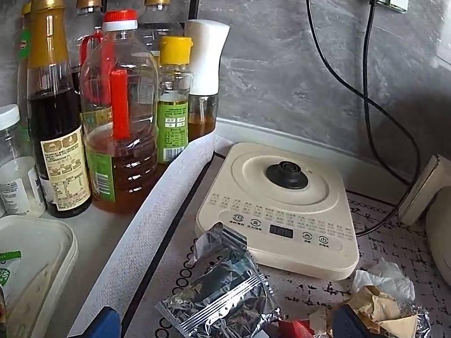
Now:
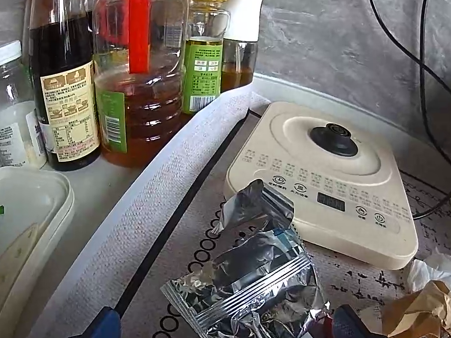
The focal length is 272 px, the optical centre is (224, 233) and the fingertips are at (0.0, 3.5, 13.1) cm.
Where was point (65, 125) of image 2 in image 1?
[63, 181]
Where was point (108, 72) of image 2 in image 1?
[94, 131]
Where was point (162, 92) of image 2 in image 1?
[141, 151]
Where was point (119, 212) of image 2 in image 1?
[117, 253]
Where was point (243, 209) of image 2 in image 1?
[211, 245]
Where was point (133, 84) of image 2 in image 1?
[117, 147]
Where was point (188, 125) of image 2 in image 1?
[164, 176]
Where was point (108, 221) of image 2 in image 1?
[110, 261]
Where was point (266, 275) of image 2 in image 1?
[228, 292]
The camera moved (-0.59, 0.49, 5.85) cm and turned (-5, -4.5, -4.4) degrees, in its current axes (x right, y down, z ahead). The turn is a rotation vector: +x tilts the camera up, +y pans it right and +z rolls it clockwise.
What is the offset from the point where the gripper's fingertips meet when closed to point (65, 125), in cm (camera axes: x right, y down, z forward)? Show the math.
Same point in image 1: (63, 181)
Lens distortion: too large to triangulate
Depth ~ 19.2 cm
Right of the camera ~ -13.7 cm
Down from the camera ~ -9.4 cm
Offset = (right, down, depth) - fingertips = (-13.7, -9.4, 19.2) - (0.0, 3.5, 13.1) = (-13.7, -12.9, 6.1) cm
Between the fingers? no
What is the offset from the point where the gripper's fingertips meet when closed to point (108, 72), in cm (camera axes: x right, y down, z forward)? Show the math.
Same point in image 1: (94, 131)
Lens distortion: too large to triangulate
Depth ~ 17.5 cm
Right of the camera ~ -9.3 cm
Down from the camera ~ -13.0 cm
Offset = (right, down, depth) - fingertips = (-9.3, -13.0, 17.5) - (0.0, 3.5, 13.1) = (-9.3, -16.5, 4.4) cm
Between the fingers? no
